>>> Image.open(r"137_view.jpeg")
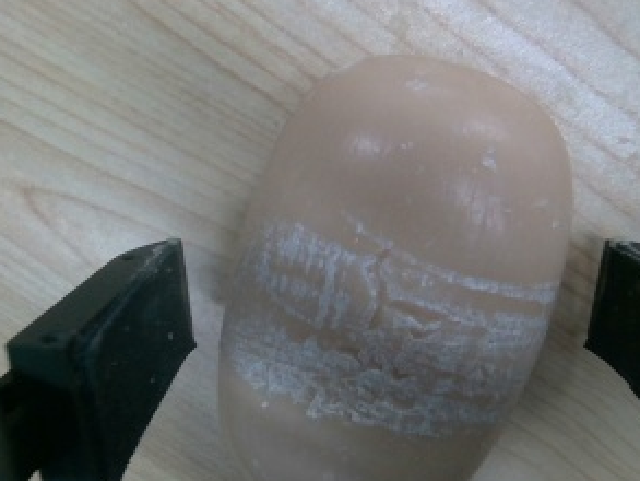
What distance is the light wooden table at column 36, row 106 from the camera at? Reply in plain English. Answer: Depth: 11 cm.
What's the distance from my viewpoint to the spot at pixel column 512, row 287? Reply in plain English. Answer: 7 cm, roughly.
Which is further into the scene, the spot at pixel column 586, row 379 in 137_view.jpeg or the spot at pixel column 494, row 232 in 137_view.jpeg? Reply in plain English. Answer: I think the spot at pixel column 586, row 379 in 137_view.jpeg.
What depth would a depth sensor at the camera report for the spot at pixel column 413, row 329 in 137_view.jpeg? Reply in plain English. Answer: It's 7 cm away.
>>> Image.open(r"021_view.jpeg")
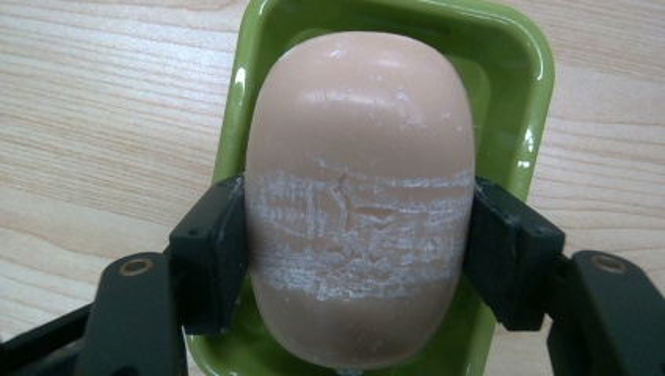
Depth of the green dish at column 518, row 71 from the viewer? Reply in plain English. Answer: Roughly 11 cm from the viewpoint.
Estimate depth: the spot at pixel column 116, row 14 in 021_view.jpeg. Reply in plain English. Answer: It's roughly 13 cm from the lens.
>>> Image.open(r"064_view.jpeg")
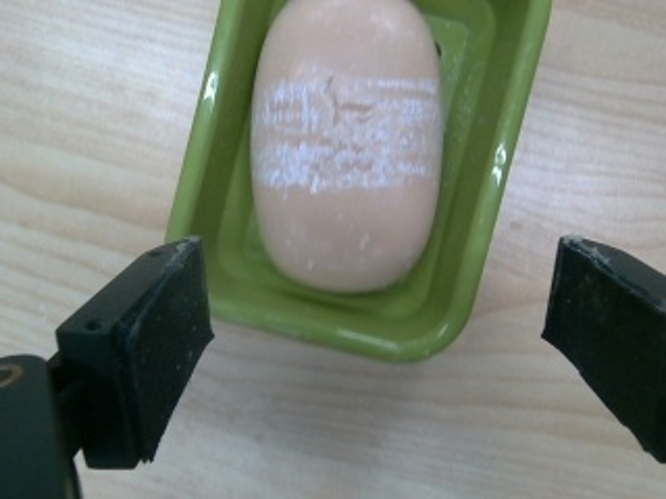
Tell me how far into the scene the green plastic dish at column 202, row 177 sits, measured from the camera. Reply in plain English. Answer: Looks like 13 cm.
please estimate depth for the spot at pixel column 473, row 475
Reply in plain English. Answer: It's about 17 cm away.
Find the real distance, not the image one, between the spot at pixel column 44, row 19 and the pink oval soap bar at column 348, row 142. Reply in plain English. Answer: ~13 cm
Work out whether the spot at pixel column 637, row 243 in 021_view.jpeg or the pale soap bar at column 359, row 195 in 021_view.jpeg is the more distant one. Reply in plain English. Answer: The spot at pixel column 637, row 243 in 021_view.jpeg is more distant.
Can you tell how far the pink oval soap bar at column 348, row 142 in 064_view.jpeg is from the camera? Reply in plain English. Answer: 12 cm from the camera.
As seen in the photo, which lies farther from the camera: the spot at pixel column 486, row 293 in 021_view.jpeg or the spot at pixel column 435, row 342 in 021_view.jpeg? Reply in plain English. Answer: That would be the spot at pixel column 435, row 342 in 021_view.jpeg.
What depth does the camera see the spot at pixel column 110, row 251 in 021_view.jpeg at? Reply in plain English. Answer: Approximately 14 cm.
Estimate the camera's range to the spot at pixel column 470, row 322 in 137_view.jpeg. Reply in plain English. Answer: Roughly 7 cm from the viewpoint.
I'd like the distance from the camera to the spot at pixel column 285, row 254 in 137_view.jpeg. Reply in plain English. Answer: 7 cm or so.
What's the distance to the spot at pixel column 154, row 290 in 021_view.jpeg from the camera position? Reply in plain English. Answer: About 6 cm.
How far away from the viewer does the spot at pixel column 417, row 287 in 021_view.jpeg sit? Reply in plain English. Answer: About 7 cm from the camera.
